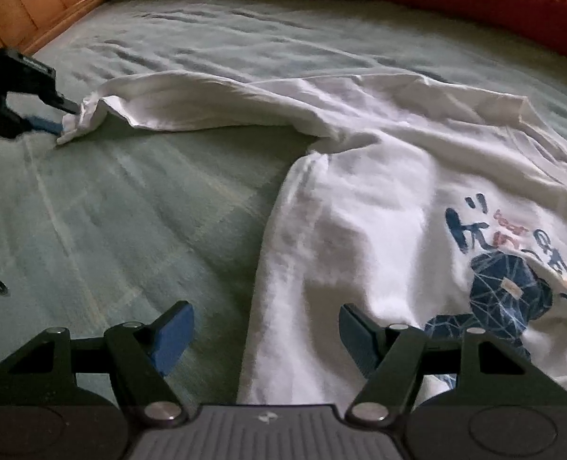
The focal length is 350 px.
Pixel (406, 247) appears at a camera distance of 23 cm.
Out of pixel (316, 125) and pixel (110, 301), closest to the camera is pixel (110, 301).
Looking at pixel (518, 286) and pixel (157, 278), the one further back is pixel (157, 278).
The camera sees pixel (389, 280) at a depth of 20 cm.
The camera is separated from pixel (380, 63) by 37 cm.
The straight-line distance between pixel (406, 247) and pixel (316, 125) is 14 cm.
